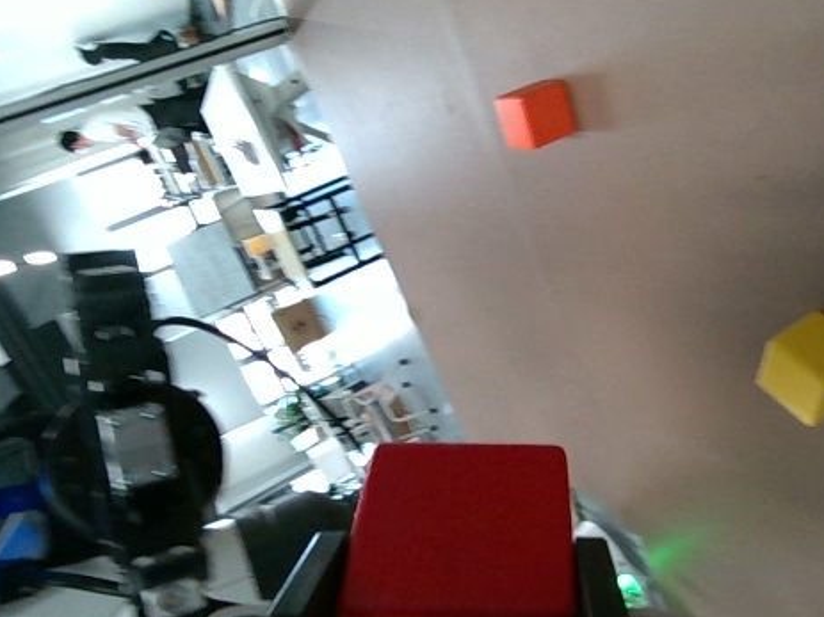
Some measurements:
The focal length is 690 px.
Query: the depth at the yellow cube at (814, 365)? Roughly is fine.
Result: 0.45 metres
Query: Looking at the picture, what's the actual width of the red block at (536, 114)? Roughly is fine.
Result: 0.07 metres
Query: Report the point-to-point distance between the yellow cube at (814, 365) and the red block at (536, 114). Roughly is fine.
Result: 0.33 metres
